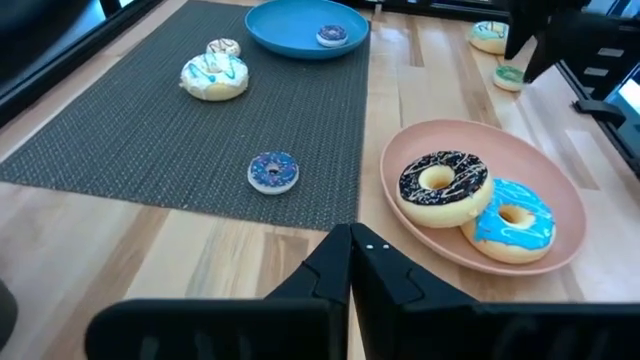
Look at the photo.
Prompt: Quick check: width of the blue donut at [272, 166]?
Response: 4.6 cm

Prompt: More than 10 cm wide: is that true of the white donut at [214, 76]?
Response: No

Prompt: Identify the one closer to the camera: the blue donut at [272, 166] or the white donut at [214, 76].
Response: The blue donut

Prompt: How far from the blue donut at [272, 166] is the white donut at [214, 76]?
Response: 16.4 cm

